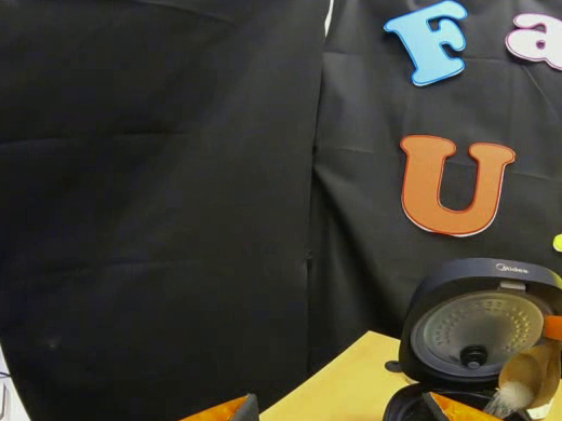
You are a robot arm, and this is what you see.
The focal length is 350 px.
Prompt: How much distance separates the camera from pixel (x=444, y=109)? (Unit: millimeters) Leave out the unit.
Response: 855

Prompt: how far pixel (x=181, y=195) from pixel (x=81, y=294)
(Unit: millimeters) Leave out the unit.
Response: 337

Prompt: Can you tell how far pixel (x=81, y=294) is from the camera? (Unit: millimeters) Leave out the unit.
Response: 637

